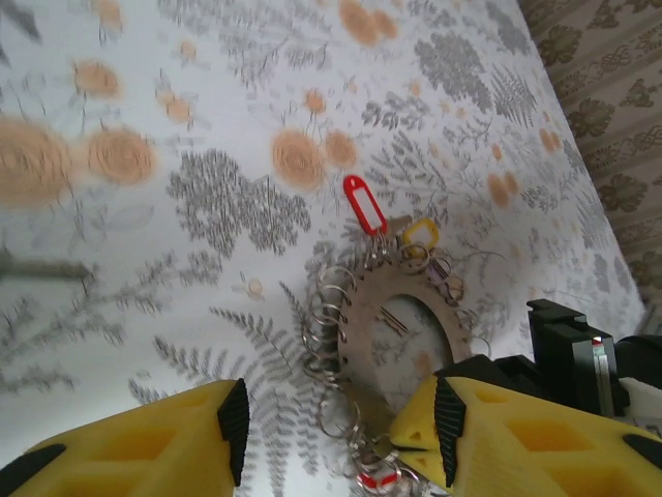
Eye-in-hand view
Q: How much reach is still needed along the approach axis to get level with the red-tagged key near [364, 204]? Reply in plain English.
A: 7.9in or so.
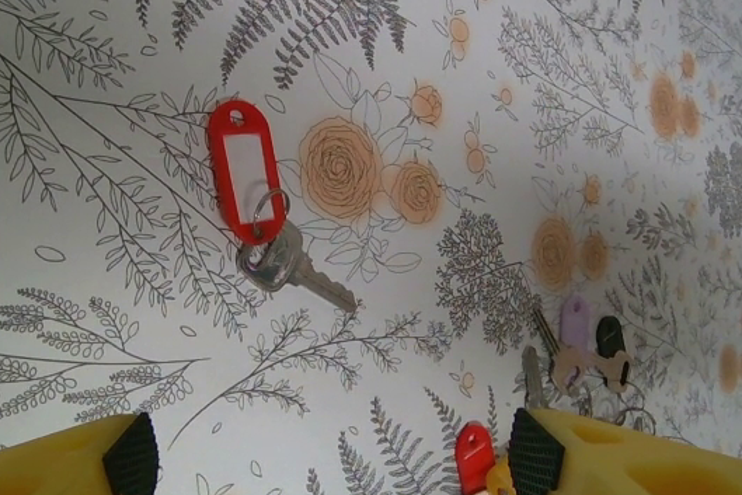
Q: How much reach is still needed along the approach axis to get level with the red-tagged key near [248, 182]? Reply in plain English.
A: 4.1in or so.
